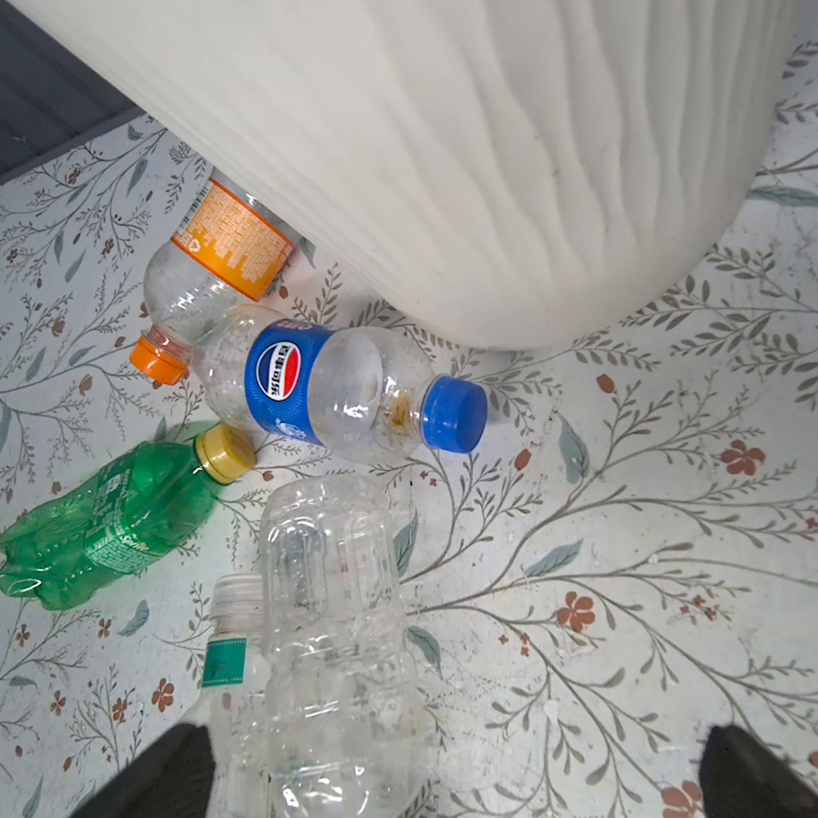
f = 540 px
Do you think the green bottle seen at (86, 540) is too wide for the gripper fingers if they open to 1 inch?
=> yes
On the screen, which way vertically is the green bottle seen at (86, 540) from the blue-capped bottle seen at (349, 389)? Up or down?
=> down
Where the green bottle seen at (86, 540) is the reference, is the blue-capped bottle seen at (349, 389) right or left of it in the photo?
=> right
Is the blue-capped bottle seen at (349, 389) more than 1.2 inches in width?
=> yes
